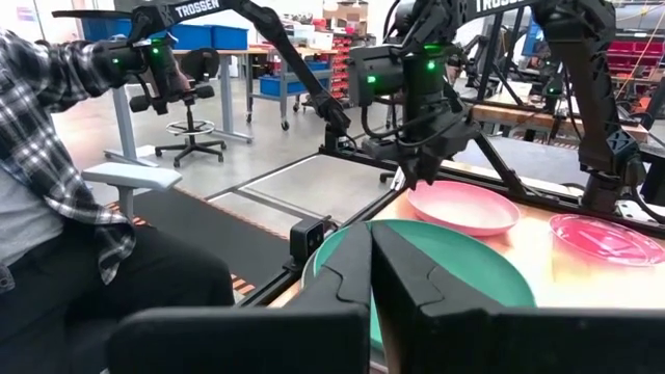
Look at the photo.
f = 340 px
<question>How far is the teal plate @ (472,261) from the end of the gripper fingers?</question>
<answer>40.0 centimetres</answer>
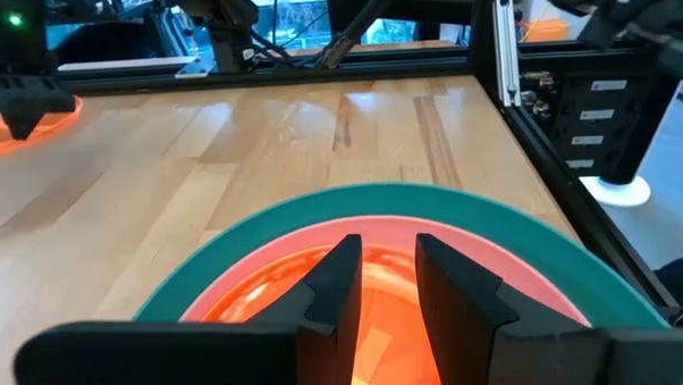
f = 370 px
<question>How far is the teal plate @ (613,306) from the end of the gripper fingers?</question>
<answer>15.2 centimetres</answer>
